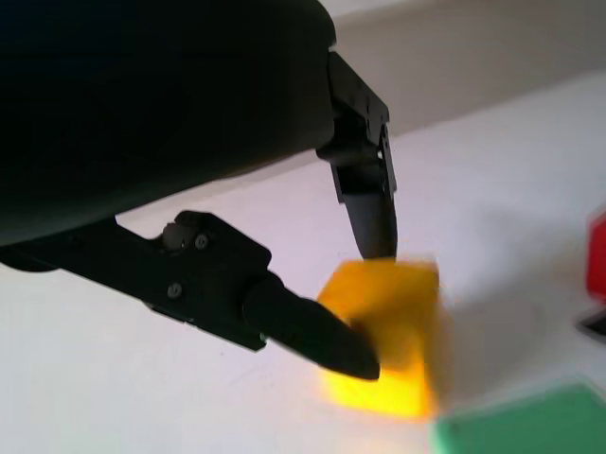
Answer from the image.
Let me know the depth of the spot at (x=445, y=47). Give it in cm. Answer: 52.3
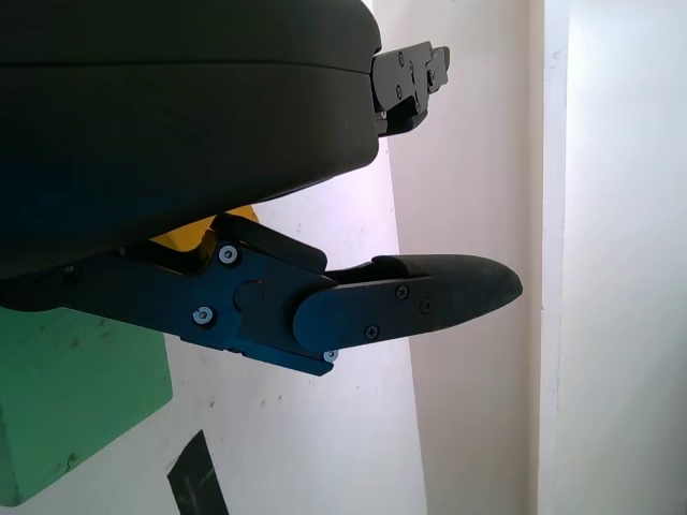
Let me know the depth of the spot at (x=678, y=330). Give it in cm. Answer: 60.0
